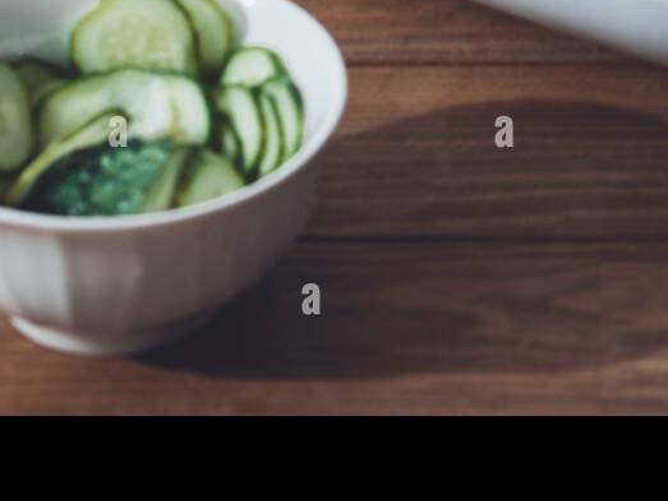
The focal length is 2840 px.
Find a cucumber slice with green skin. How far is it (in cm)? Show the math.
Pixel: (131, 101)
Opposite edges: (41, 106), (209, 107)
Span in pixels = sqrt((209 - 41)**2 + (107 - 106)**2) = 168 px
Real span ~ 4.1 cm
Depth = focal length * real span / span in pixels = 2840 * 4.1 / 168 = 69.3 cm
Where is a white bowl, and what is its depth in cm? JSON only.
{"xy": [99, 253], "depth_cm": 66.1}
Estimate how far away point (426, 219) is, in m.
0.740
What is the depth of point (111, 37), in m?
0.714
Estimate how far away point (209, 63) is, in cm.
72.2
